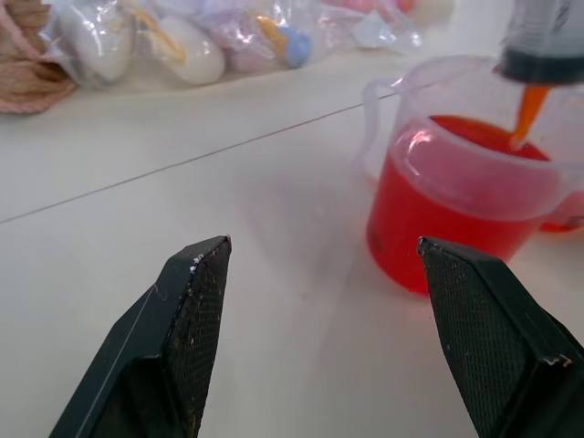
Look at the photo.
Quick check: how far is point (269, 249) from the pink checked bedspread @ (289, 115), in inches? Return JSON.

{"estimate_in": null}

